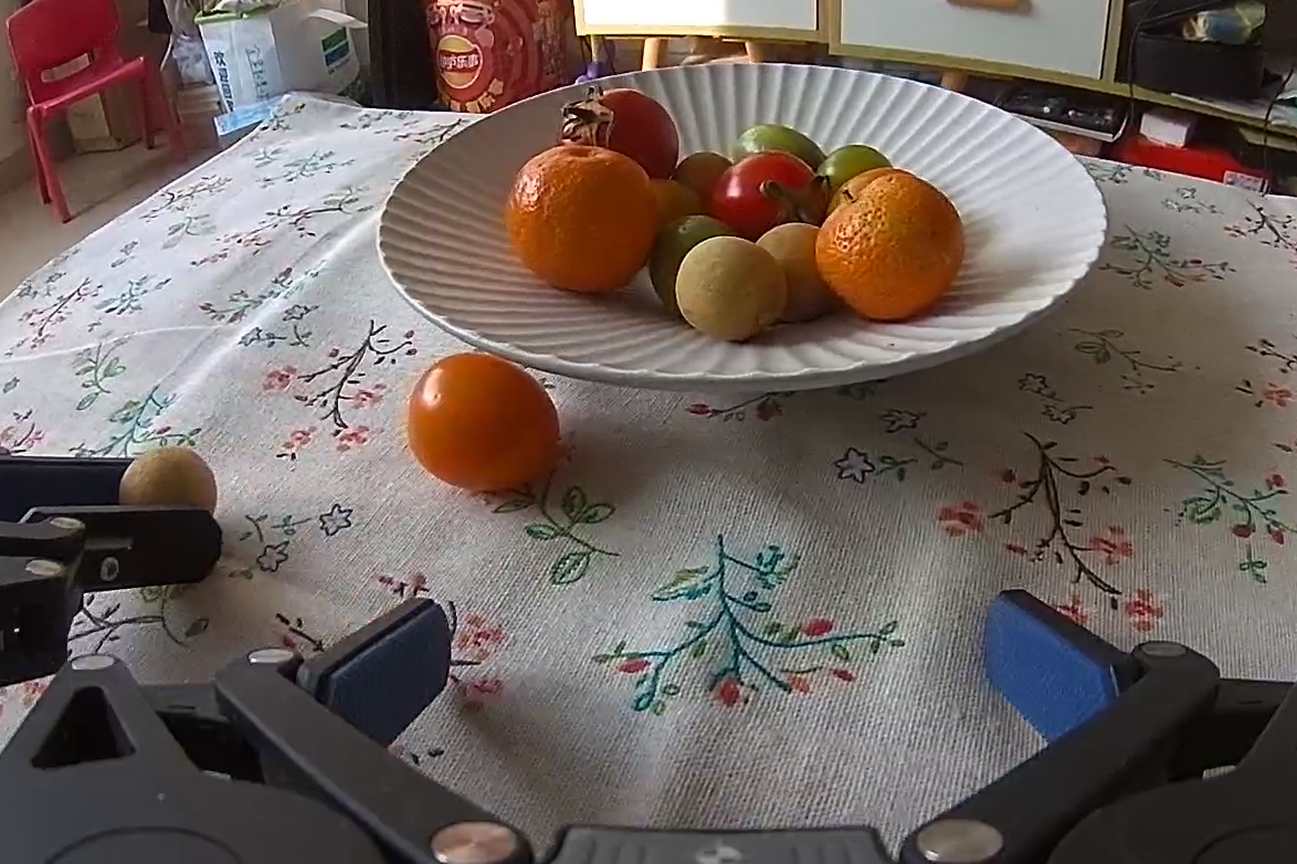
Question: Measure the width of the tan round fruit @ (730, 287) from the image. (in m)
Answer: Maybe 0.027 metres.

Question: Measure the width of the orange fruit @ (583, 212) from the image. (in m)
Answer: Maybe 0.040 metres.

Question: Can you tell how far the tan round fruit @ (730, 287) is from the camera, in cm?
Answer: Approximately 19.0 centimetres.

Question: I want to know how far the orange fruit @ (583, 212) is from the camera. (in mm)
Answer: Around 203 millimetres.

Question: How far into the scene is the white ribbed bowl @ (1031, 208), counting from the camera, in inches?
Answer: Maybe 8.8 inches.

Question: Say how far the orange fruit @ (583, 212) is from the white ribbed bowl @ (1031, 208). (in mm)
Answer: Roughly 127 millimetres in a straight line.

